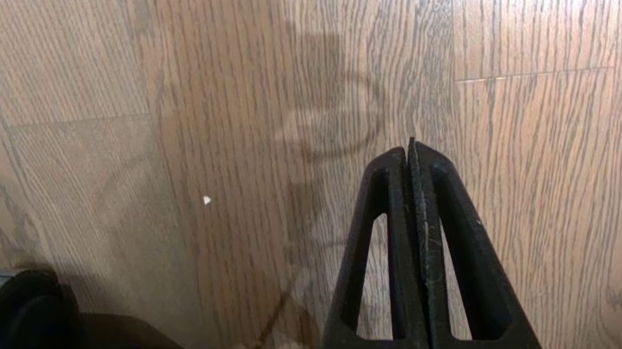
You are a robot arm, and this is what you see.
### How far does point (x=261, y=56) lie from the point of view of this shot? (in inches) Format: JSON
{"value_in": 17.8}

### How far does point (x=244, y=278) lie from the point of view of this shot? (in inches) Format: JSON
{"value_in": 21.0}

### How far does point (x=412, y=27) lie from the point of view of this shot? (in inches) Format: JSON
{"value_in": 17.0}

